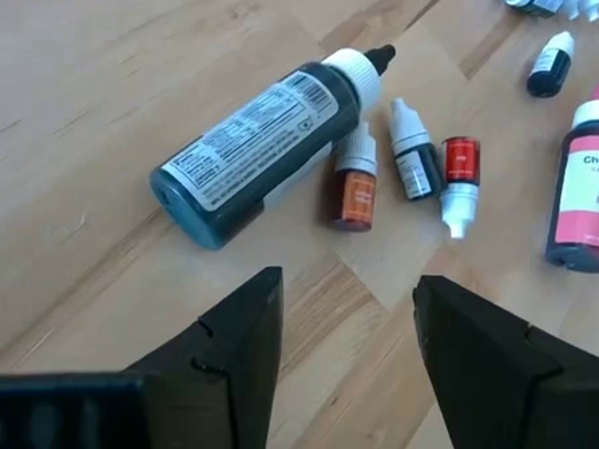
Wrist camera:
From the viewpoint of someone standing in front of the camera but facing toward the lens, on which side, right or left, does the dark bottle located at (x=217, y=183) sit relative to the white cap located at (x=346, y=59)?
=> Right
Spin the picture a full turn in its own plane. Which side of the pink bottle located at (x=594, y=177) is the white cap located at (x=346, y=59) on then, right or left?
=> Left
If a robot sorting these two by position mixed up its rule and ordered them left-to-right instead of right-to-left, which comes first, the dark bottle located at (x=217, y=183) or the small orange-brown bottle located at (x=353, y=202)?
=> The dark bottle
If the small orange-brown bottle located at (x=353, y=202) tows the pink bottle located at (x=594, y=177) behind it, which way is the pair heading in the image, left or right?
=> Left
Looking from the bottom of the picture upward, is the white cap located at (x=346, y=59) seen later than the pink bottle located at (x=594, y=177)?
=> Yes
